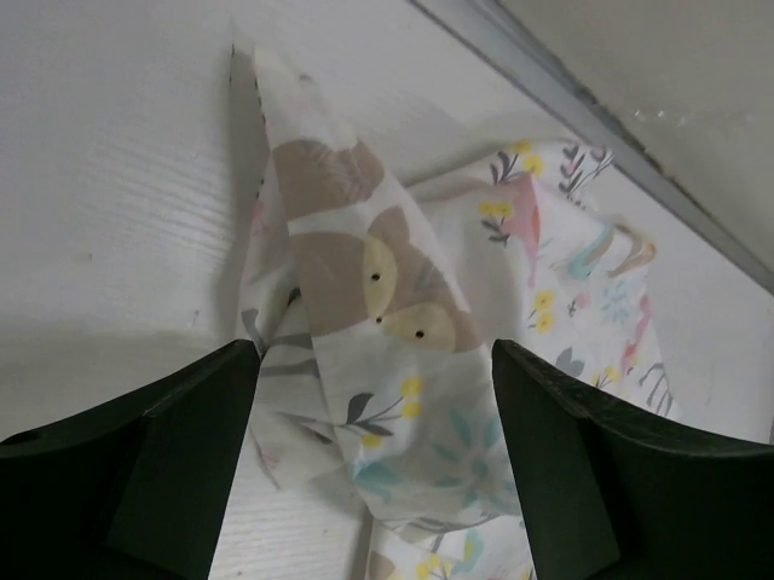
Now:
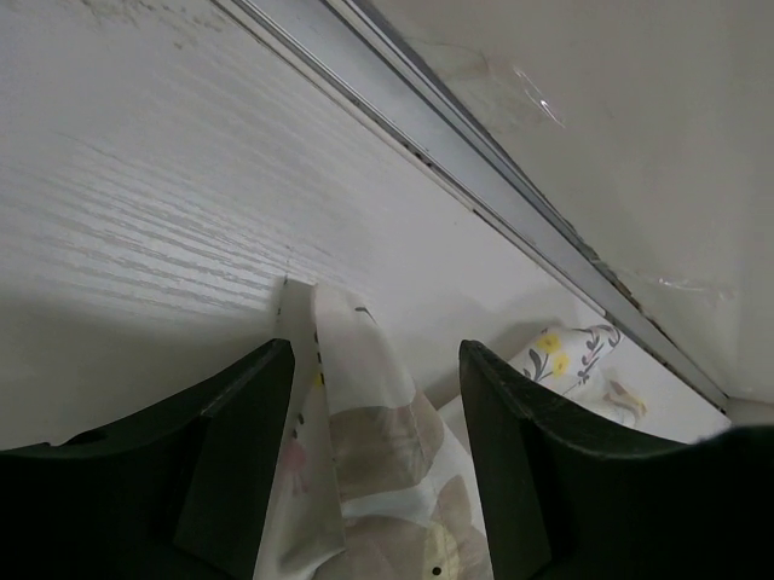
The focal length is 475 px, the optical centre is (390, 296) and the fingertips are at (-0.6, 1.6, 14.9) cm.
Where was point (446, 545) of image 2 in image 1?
[384, 256]
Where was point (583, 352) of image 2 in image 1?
[560, 160]
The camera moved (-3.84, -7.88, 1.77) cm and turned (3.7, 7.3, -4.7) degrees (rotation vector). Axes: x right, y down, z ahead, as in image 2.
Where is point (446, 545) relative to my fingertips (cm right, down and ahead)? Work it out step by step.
Match in image 1: (384, 256)
Lens distortion: small
With the camera's turn undone = (384, 256) rotated by (-3.7, -7.3, 4.7) degrees = (325, 284)
Parallax in y = 284 - 545 = -261 px
Pixels from centre = 284 - 296 = -12 px
Depth = (focal length * move down - pixels from centre * move ahead) / parallax = (475 * (-7.88) - (-12) * 1.77) / (-261) = (-3743 - (-21.24)) / (-261) = -3721.76 / (-261) = 14.3 cm
Right of the camera = (x - centre x) * depth / focal length = (446 - 390) * 14.3 / 475 = 1.7 cm
Down from the camera = (y - centre y) * depth / focal length = (545 - 296) * 14.3 / 475 = 7.5 cm
From the fingertips = (right, down, depth) - fingertips = (1.7, 7.5, 14.3) - (-0.6, 1.6, 14.9) = (2.3, 5.9, -0.6) cm
Is that point where the fingertips would close? no
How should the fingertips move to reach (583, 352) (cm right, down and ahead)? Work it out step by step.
Match in image 1: (560, 160)
Lens distortion: small
With the camera's turn undone = (560, 160) rotated by (-3.7, -7.3, 4.7) degrees = (501, 208)
Parallax in y = 208 - 352 = -144 px
Pixels from centre = 208 - 296 = -88 px
Depth = (focal length * move down - pixels from centre * move ahead) / parallax = (475 * (-7.88) - (-88) * 1.77) / (-144) = (-3743 - (-155.76)) / (-144) = -3587.24 / (-144) = 24.9 cm
Right of the camera = (x - centre x) * depth / focal length = (583 - 390) * 24.9 / 475 = 10.1 cm
Down from the camera = (y - centre y) * depth / focal length = (352 - 296) * 24.9 / 475 = 2.9 cm
From the fingertips = (right, down, depth) - fingertips = (10.1, 2.9, 24.9) - (-0.6, 1.6, 14.9) = (10.7, 1.3, 10.0) cm
Is that point where the fingertips would close? no
